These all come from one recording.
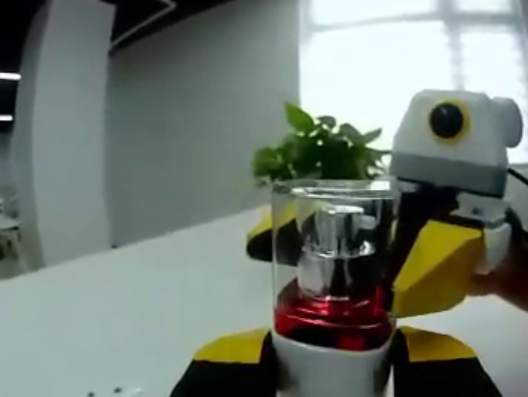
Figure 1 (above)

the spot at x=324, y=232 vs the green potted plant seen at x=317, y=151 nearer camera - The spot at x=324, y=232
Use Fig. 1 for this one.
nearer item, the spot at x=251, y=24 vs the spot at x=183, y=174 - The spot at x=251, y=24
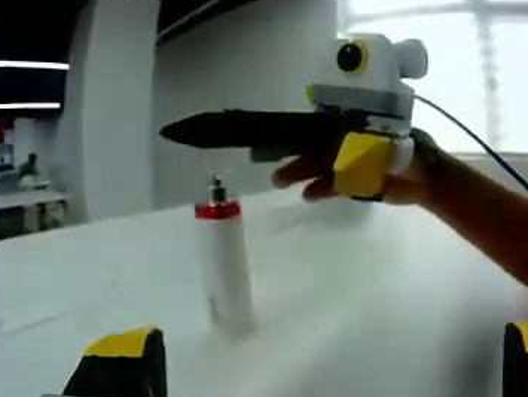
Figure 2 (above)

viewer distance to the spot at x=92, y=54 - 2.2 m
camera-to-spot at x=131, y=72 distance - 2.5 m
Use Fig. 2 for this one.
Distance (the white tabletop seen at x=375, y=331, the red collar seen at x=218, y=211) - 0.2 m
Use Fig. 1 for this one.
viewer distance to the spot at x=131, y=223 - 3.5 m
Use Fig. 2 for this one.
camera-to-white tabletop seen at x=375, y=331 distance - 0.3 m
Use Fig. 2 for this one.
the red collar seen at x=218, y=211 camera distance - 0.3 m
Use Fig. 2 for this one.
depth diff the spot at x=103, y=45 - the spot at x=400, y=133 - 2.1 m
